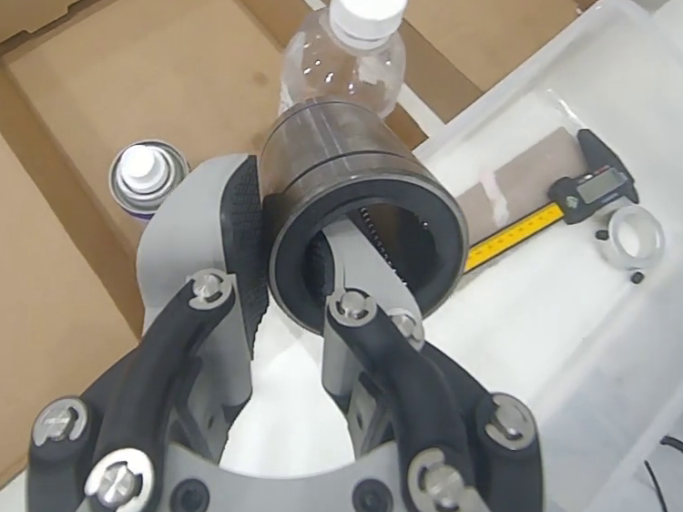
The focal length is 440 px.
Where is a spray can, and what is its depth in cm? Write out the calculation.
Pixel: (148, 176)
Opposite edges: (118, 205), (168, 144)
Apparent size = √((168 − 118)² + (205 − 144)²) = 79 px
Real size ≈ 4.2 cm
Depth = focal length × real size ÷ apparent size = 440 × 4.2 ÷ 79 = 23.4 cm
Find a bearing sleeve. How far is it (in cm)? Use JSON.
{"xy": [344, 148], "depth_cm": 12.6}
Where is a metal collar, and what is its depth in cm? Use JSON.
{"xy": [636, 240], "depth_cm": 34.0}
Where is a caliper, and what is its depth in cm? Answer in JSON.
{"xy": [581, 198], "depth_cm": 33.2}
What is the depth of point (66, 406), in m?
0.07
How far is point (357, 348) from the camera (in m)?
0.08
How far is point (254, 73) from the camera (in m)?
0.37
